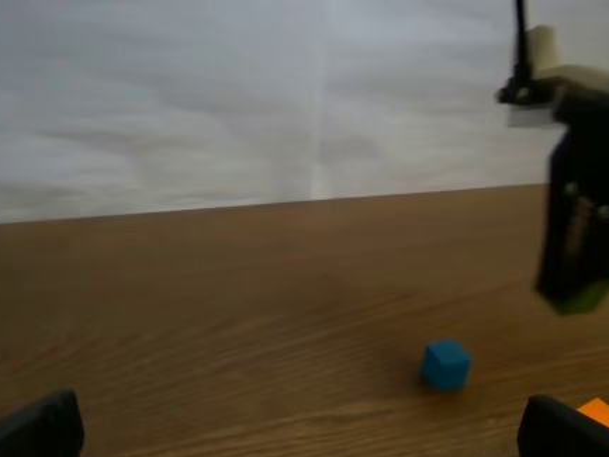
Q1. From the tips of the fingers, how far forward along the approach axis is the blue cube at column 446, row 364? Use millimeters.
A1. 212 mm

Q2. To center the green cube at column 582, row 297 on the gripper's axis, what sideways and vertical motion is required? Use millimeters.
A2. 154 mm to the right; 63 mm down

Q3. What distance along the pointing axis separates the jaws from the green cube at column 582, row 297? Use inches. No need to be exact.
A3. 6 in

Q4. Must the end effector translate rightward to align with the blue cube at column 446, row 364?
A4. yes

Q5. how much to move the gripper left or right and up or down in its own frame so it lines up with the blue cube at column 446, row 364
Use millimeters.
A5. 103 mm to the right; 159 mm down

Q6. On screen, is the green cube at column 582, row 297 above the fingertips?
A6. yes

